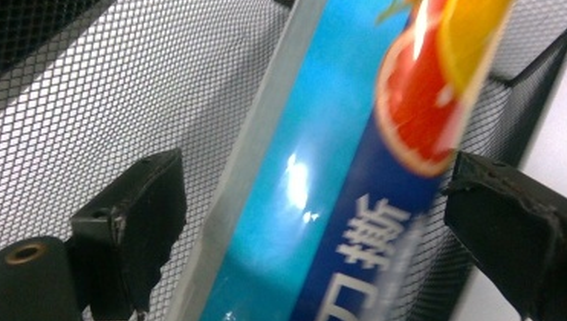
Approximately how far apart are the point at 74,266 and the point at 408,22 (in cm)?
8.7

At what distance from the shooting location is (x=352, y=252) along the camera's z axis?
0.262 feet

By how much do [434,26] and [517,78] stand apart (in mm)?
149

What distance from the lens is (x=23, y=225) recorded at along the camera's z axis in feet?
0.678

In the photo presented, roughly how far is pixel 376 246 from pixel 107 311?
2.39 inches

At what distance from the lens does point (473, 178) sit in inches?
3.28

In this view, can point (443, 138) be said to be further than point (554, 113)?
No

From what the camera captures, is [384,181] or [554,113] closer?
[384,181]

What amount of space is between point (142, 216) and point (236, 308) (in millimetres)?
33

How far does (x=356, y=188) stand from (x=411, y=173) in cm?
1.4

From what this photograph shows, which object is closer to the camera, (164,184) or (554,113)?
(164,184)

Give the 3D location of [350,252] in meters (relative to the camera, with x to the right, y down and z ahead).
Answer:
(0.016, 0.022, 0.080)

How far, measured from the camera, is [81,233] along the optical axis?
61 mm

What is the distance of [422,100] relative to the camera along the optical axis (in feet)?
0.254

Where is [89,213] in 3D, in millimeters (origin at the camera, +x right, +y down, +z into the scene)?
(-37, 10, 63)

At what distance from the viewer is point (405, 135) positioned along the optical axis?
0.256 ft

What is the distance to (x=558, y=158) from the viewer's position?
179 millimetres

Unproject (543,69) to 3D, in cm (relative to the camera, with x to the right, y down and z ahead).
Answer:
(12.0, -4.2, 15.2)

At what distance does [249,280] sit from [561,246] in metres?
0.064

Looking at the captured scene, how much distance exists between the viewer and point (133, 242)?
6.7cm

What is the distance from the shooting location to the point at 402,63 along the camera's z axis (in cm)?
7.6
